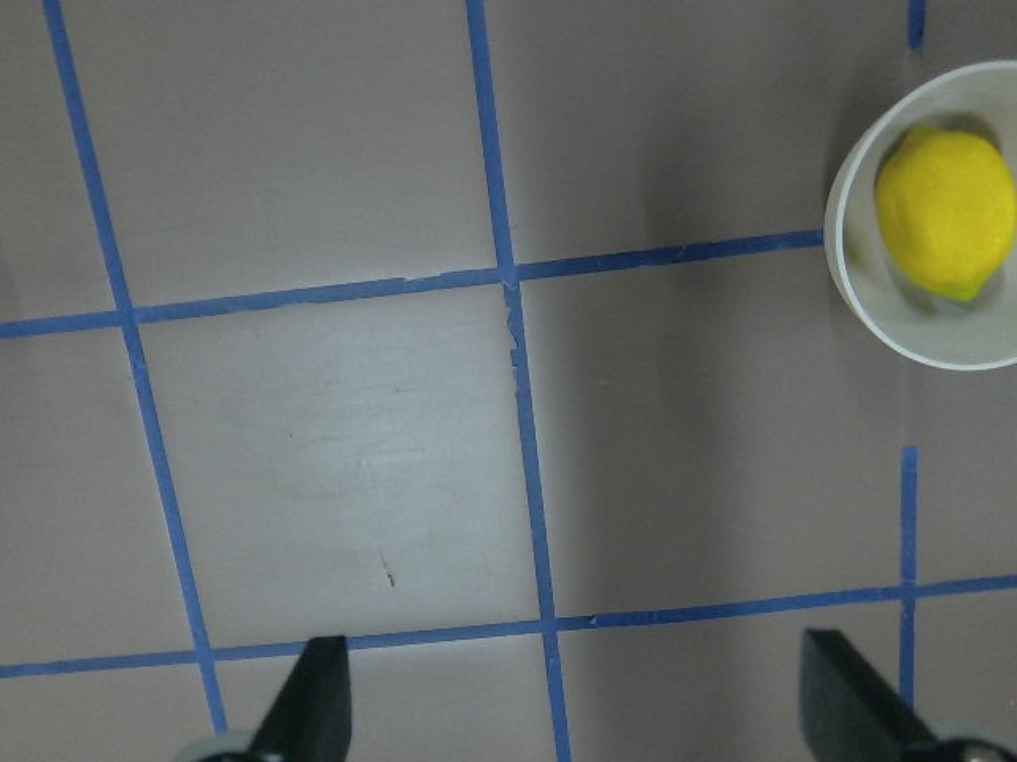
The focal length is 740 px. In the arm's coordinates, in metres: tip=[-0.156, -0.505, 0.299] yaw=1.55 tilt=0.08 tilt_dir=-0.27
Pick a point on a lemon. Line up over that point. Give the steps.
Lemon: at (944, 189)
Spot straight below the gripper: (545, 380)
Error right in the image: about 0.204 m
Error up in the image: about 0.108 m
Image right, in the arm's axes = (cos(yaw), sin(yaw)) = (cos(1.55), sin(1.55)) = (0.021, 1.000)
Image up, in the arm's axes = (-sin(yaw), cos(yaw)) = (-1.000, 0.021)
Move = error right * image right + error up * image up = 0.204 * (0.021, 1.000) + 0.108 * (-1.000, 0.021) = (-0.104, 0.206) m
Target = tip + move = (-0.156, -0.505) + (-0.104, 0.206) = (-0.260, -0.299) m
Length of the move = sqrt((-0.104)^2 + 0.206^2) = 0.231 m
Already lined up (within 0.02 m)? 0.231 >= 0.02, so no
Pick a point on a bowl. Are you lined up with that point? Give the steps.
Bowl: at (938, 332)
Spot straight below the gripper: (545, 380)
Error right in the image: about 0.223 m
Error up in the image: about 0.030 m
Image right, in the arm's axes = (cos(yaw), sin(yaw)) = (cos(1.55), sin(1.55)) = (0.021, 1.000)
Image up, in the arm's axes = (-sin(yaw), cos(yaw)) = (-1.000, 0.021)
Move = error right * image right + error up * image up = 0.223 * (0.021, 1.000) + 0.030 * (-1.000, 0.021) = (-0.025, 0.224) m
Target = tip + move = (-0.156, -0.505) + (-0.025, 0.224) = (-0.181, -0.281) m
Length of the move = sqrt((-0.025)^2 + 0.224^2) = 0.225 m
Lined up (within 0.02 m)? 0.225 >= 0.02, so no
